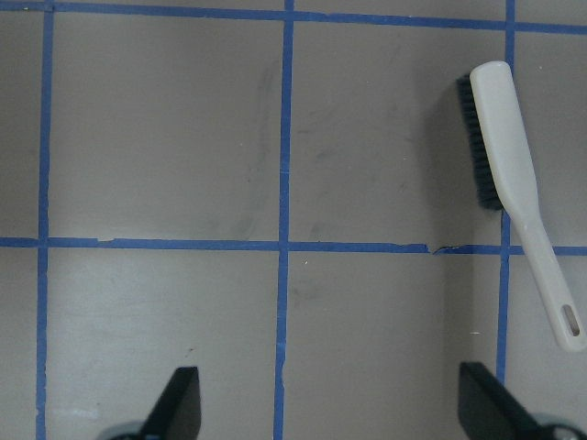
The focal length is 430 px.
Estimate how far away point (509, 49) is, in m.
0.444
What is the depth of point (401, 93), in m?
0.440
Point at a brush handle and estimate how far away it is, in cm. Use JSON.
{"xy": [565, 323], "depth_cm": 36.8}
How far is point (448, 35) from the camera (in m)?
0.440
